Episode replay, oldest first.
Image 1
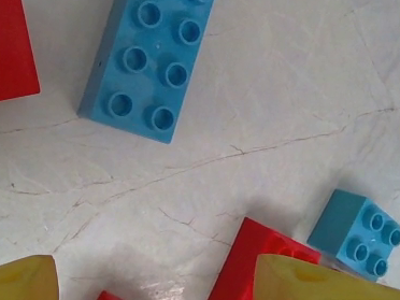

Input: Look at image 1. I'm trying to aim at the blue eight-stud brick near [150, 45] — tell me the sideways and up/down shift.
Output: left 0.001 m, then up 0.031 m
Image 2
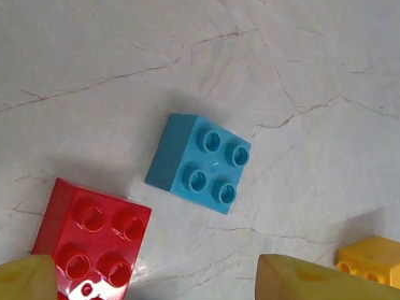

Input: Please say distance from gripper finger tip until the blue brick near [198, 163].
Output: approx. 0.075 m
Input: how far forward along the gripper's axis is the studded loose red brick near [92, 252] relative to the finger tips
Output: approx. 0.040 m
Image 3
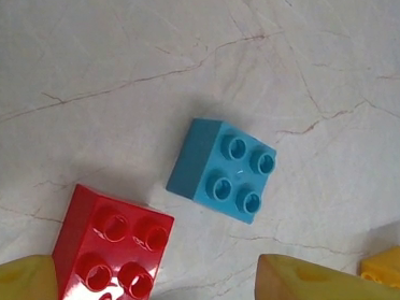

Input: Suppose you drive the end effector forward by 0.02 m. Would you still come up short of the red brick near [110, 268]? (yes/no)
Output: yes
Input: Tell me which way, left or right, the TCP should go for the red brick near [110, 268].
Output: left
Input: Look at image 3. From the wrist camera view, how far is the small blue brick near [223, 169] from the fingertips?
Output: approx. 0.072 m
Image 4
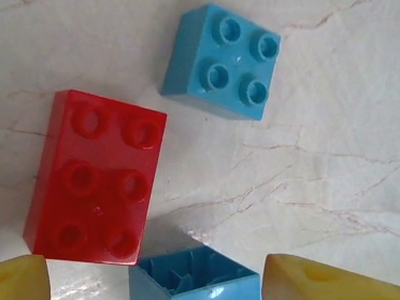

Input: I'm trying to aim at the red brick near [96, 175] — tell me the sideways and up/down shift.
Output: left 0.016 m, then up 0.006 m
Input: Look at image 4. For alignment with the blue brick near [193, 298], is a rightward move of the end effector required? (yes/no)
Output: yes
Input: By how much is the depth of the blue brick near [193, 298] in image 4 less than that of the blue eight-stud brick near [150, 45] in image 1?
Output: 0.025 m
